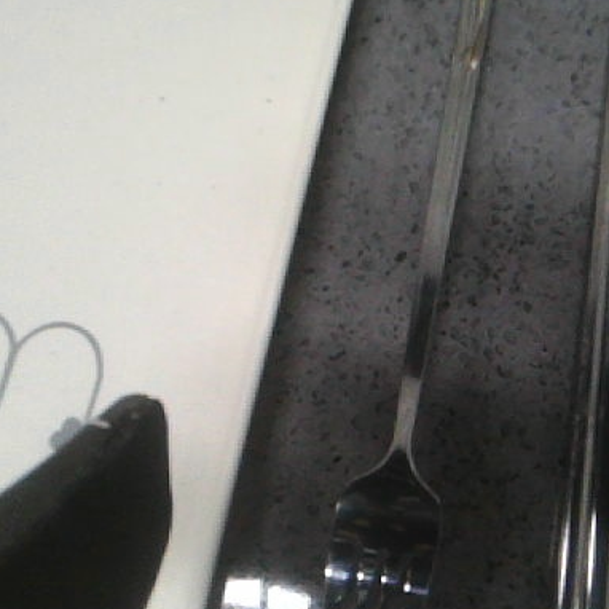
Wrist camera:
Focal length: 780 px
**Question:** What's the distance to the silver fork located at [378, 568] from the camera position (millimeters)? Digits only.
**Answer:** 180

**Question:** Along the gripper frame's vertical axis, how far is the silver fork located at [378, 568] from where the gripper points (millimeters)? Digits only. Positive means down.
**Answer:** 64

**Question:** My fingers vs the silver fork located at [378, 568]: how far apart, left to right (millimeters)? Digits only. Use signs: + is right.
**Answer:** -3

